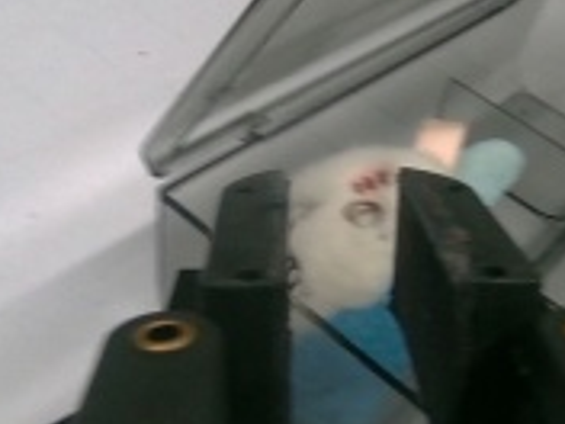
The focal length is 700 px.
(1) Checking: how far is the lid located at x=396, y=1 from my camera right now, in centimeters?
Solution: 18.5 centimeters.
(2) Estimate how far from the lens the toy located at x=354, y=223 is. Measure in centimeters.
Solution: The camera is 14.6 centimeters from the toy located at x=354, y=223.
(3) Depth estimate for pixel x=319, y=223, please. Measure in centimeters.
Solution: About 14.7 centimeters from the camera.
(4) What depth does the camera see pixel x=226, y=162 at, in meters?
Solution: I'd say 0.154 meters.
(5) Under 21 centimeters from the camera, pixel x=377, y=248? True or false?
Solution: True
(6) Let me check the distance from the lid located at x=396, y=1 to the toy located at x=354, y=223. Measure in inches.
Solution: Estimated: 2.8 inches.
